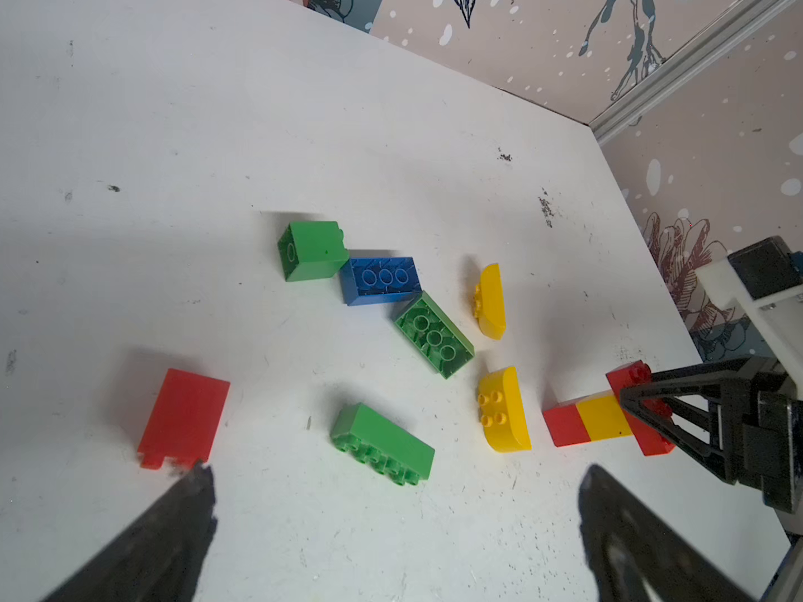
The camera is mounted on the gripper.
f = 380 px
The loose red brick measures 3 centimeters across.
The loose red brick is at a depth of 19 centimeters.
Measured from the camera, the small tower is 33 centimeters away.
